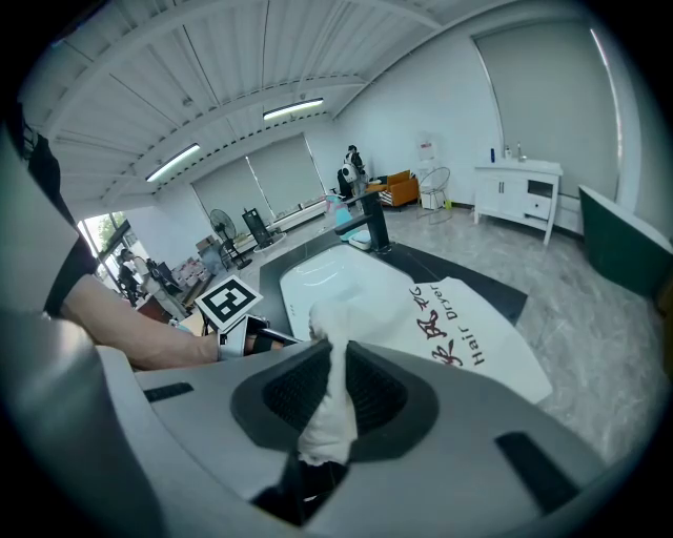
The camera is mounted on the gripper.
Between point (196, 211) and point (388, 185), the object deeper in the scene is point (196, 211).
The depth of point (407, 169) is 2.76 meters.
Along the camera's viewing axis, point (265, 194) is 4.03 meters out.
